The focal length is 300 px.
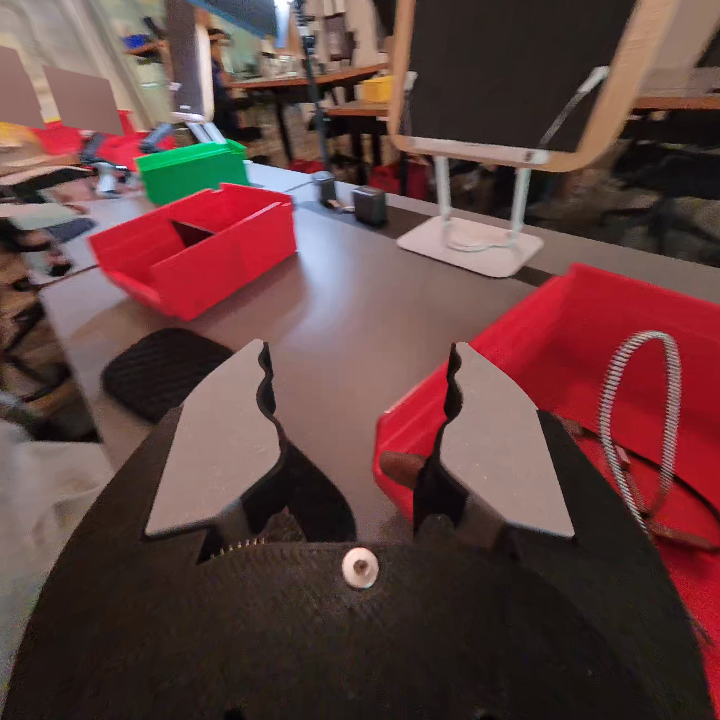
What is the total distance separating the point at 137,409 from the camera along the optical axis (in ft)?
1.139

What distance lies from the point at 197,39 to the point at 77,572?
4.364 feet

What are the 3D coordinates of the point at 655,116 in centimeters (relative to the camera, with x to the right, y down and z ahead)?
(123.7, -102.0, 126.3)

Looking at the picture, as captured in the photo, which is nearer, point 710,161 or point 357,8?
point 710,161

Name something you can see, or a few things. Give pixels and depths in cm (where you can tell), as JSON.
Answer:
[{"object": "black mat", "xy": [164, 370], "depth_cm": 38.1}, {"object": "divided red bin", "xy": [218, 257], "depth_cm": 47.0}, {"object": "black-and-white braided cable", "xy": [639, 389]}, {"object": "thin black cable", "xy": [662, 467]}, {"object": "green bin", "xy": [191, 171], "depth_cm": 81.7}, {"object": "white stand", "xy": [471, 245], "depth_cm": 54.5}]

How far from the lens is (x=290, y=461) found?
11.02 inches

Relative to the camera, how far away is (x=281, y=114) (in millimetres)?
2932

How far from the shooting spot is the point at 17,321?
172.0 centimetres

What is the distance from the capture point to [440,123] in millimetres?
455

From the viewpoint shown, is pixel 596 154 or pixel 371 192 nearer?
pixel 596 154

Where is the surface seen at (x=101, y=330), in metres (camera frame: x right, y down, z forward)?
(-0.416, -0.047, 0.486)

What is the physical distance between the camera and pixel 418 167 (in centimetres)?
237.8

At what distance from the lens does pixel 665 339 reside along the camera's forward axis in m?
0.259

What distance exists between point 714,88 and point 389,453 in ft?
6.021

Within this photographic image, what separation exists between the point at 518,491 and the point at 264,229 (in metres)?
0.555

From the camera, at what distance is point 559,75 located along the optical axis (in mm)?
346

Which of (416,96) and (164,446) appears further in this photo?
(416,96)

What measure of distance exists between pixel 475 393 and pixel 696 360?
12.57 inches
